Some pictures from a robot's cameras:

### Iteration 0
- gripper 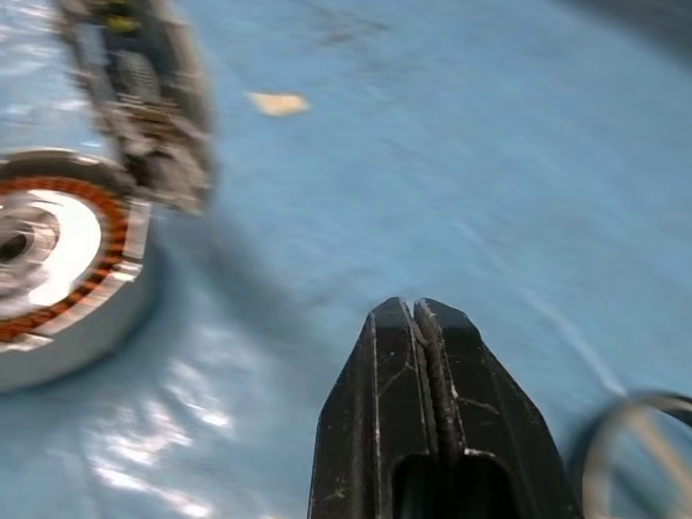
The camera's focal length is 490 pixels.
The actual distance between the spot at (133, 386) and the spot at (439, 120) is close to 0.216 metres.

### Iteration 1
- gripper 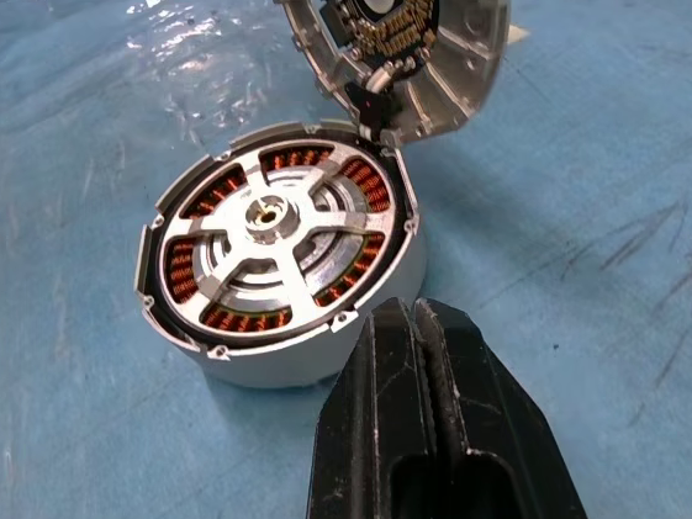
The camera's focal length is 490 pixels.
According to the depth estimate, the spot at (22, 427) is 0.172 metres from the camera.
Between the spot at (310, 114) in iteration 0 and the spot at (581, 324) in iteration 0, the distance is 0.180 metres.
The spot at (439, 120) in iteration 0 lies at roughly 0.286 metres from the camera.
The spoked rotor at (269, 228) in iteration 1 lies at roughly 0.147 metres from the camera.
